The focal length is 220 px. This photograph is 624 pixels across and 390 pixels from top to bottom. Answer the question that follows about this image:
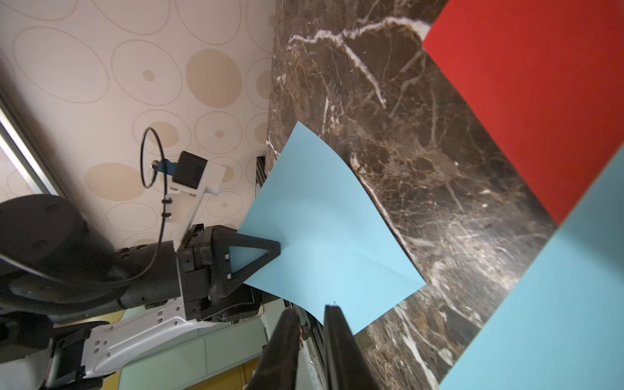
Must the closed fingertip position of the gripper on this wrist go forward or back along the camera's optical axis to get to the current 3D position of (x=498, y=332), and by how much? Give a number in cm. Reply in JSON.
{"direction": "forward", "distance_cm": 1.9}

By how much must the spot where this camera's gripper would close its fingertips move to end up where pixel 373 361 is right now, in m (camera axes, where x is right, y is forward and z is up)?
(0.062, 0.122, -0.104)

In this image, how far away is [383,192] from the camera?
0.179 m

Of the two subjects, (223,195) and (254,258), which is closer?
(254,258)

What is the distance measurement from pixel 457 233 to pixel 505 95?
70 millimetres

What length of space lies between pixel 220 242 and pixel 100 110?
40.7 centimetres

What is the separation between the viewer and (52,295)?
0.150 m

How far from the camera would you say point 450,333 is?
138mm

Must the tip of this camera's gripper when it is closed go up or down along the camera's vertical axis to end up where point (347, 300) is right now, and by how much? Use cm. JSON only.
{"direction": "down", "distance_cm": 5.9}

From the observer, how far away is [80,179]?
1.524 feet

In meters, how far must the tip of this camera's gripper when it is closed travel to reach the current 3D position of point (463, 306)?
0.097

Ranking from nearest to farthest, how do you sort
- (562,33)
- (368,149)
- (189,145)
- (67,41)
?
(562,33), (368,149), (67,41), (189,145)

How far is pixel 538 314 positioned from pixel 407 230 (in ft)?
0.244

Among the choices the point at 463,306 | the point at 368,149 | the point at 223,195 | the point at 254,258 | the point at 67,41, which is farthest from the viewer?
the point at 223,195

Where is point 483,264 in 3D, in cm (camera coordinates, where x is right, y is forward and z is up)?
(9.3, 11.7, -3.5)

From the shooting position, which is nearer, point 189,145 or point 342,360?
point 342,360

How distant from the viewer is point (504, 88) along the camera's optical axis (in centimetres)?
10.1

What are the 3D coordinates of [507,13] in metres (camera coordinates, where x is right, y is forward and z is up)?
(0.088, 0.097, 0.075)

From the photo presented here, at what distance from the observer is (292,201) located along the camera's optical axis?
256mm

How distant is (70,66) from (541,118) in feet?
1.897

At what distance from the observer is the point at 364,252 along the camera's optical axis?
20.8cm

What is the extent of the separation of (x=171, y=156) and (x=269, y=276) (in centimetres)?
40.4

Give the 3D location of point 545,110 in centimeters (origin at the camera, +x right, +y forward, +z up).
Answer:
(9.7, 9.0, 3.2)

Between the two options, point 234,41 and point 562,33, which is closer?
point 562,33

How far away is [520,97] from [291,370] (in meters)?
0.136

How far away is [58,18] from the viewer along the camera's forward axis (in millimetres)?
320

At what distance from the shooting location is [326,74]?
23.7 cm
